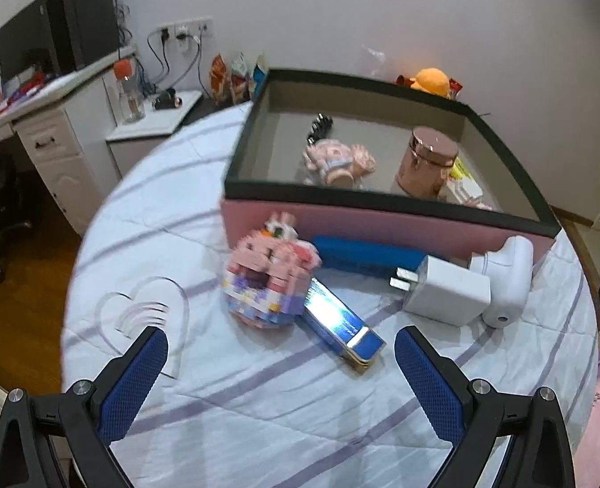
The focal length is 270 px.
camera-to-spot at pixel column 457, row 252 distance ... 184 mm.
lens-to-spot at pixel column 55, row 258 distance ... 950 mm.
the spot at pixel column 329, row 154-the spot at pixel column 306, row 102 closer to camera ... The spot at pixel column 329, row 154.
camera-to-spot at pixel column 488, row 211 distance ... 154 mm.
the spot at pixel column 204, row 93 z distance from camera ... 1057 mm.
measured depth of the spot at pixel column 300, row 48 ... 914 mm.
